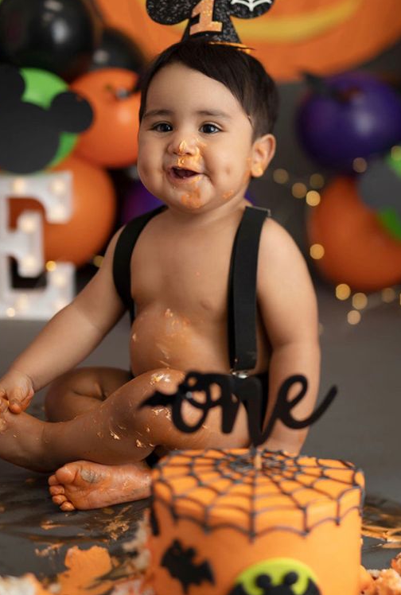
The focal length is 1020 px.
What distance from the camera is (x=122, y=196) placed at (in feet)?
8.53

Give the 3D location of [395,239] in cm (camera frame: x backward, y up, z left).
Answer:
(-251, 14, -48)

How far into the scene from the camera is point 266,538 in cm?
96

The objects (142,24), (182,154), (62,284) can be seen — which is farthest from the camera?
(142,24)

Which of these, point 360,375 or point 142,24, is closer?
point 360,375

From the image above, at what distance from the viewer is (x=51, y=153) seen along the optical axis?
2.25 m

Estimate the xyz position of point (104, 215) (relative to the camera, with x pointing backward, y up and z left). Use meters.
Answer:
(-2.46, 0.20, 0.23)

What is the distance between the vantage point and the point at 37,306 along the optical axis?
235cm

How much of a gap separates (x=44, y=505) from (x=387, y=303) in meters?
1.39

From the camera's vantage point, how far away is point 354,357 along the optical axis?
82.3 inches

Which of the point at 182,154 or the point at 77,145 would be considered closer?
the point at 182,154

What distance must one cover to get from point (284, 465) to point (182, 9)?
1.99 ft

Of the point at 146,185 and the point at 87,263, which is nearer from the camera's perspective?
the point at 146,185

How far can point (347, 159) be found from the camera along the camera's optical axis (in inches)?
99.1

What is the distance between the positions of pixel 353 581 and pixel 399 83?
6.27 feet

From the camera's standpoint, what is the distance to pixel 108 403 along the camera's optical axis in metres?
1.34

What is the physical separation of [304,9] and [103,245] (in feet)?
3.17

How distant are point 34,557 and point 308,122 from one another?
160 centimetres

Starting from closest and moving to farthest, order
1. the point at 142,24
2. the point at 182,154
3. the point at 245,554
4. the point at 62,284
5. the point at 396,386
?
1. the point at 245,554
2. the point at 182,154
3. the point at 396,386
4. the point at 62,284
5. the point at 142,24

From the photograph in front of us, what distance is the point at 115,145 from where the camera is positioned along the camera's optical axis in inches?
94.3

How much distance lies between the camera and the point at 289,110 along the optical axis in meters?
2.99

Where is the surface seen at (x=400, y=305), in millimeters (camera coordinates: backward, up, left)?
(-2528, -21, -495)

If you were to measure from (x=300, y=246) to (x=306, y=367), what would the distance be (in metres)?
1.64
